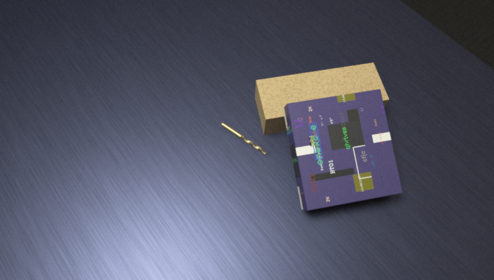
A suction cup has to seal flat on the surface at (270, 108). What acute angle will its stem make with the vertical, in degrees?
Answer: 0
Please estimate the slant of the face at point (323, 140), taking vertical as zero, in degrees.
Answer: 69
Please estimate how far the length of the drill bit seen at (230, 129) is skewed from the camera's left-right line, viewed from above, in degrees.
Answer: 37
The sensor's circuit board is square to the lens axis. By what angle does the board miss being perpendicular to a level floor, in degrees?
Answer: 63
